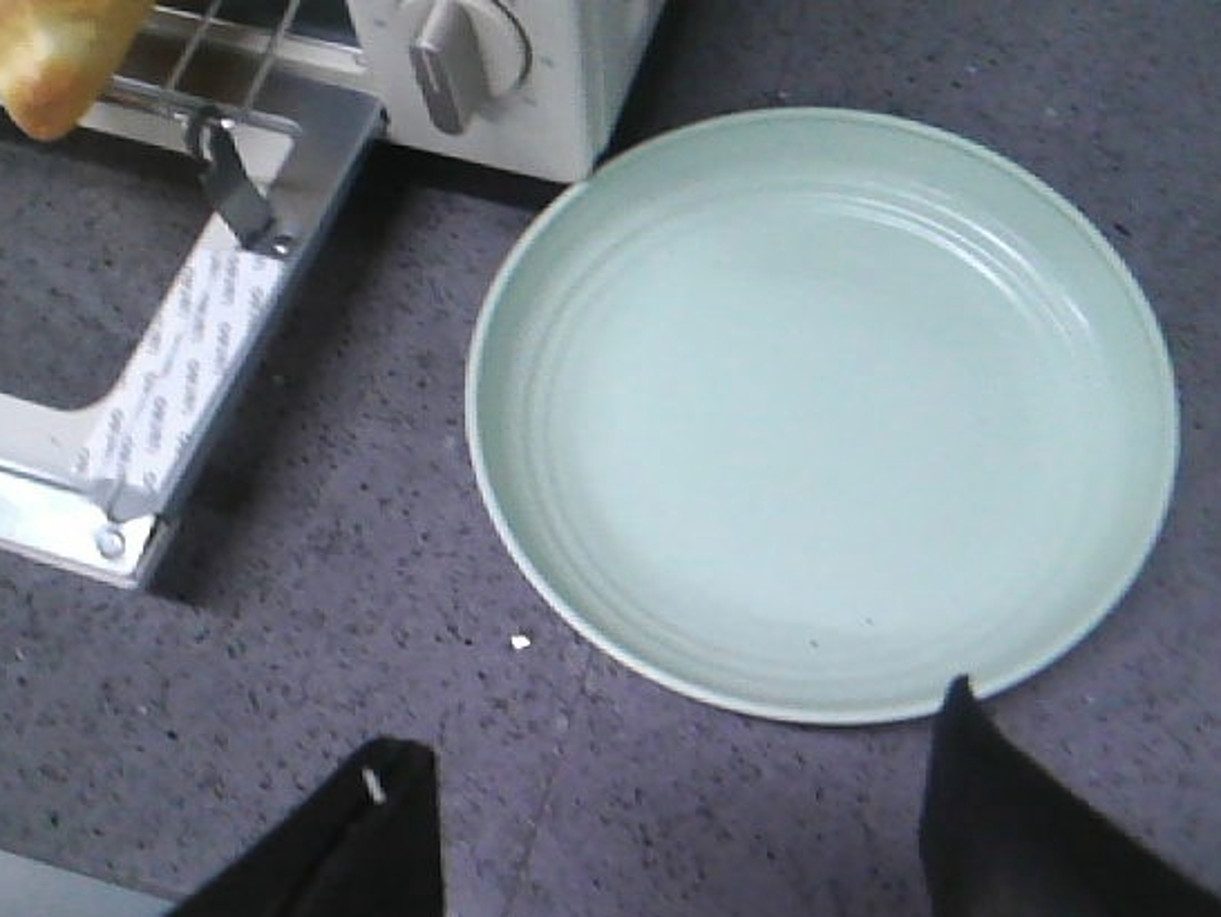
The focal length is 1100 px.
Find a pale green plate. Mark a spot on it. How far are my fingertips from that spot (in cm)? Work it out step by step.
Where the fingertips would meet: at (681, 813), depth ~ 11.7 cm
Pale green plate: at (821, 396), depth ~ 33.7 cm
Ahead = object depth - fingertip depth = 33.7 - 11.7 = 22.0 cm
Right of the fingertips ~ 4.9 cm
Down from the fingertips ~ -6.7 cm
Total distance = sqrt(ahead**2 + right**2 + down**2) = sqrt(22.0**2 + 4.9**2 + (-6.7)**2) = 23.5 cm
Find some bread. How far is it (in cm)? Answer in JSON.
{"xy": [45, 54], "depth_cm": 27.0}
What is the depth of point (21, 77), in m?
0.27
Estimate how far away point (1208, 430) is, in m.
0.34
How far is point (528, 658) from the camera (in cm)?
30.8
